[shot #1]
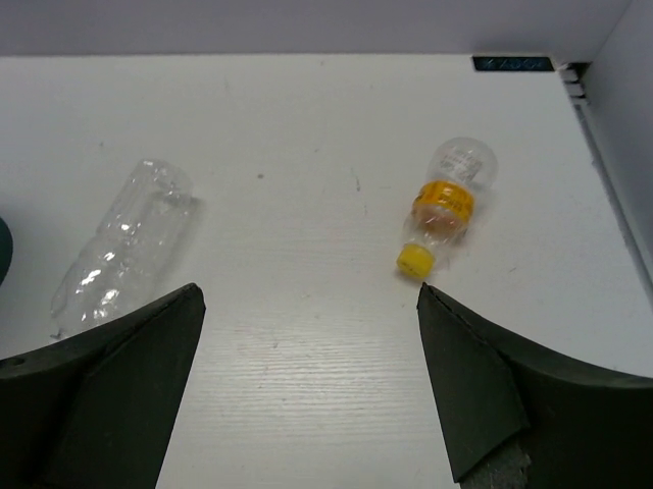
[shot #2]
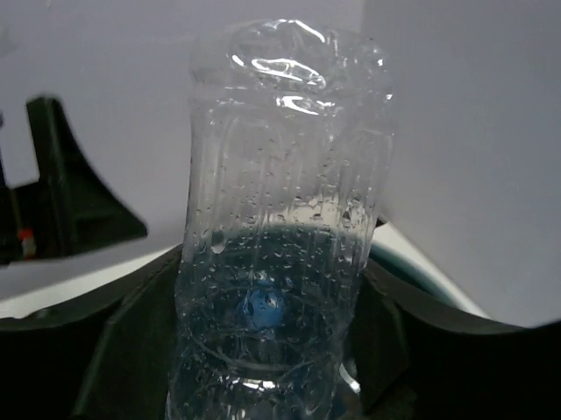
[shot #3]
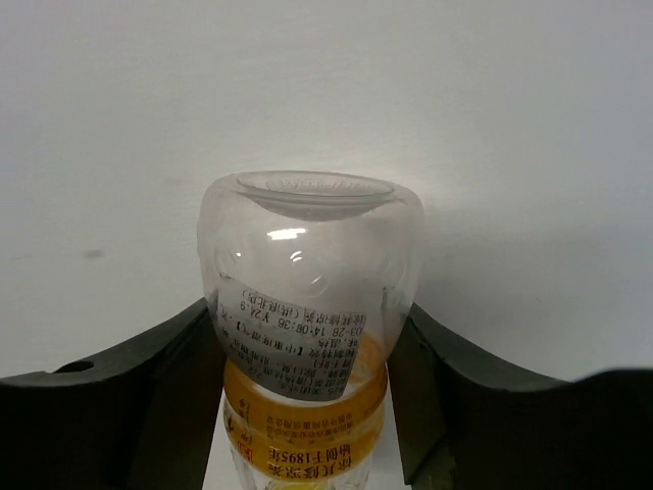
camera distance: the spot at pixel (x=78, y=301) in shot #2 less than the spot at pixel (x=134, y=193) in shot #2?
Yes
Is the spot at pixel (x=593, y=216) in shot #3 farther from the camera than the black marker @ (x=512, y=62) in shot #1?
No
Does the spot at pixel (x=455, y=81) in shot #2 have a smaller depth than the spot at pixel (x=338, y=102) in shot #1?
Yes
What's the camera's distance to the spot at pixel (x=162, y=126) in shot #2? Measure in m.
~0.500 meters
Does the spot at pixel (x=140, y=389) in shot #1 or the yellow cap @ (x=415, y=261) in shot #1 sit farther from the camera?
The yellow cap @ (x=415, y=261) in shot #1
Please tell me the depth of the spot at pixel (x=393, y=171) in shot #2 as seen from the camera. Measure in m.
~0.581 meters
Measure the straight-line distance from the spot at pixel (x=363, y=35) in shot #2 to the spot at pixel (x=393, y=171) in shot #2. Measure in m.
~0.227 meters
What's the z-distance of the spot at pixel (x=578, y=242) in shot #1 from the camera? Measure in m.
~0.411 meters
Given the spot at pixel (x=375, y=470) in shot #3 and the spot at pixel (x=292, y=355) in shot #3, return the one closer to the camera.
The spot at pixel (x=292, y=355) in shot #3
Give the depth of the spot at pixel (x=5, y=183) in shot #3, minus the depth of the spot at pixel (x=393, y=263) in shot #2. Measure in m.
-0.293 meters
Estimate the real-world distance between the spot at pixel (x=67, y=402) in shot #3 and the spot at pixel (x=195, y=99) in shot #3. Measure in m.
~0.219 meters
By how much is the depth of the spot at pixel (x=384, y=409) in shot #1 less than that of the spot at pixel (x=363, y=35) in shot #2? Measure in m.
0.212 meters
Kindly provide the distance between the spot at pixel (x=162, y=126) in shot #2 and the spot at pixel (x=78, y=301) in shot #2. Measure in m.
~0.457 meters
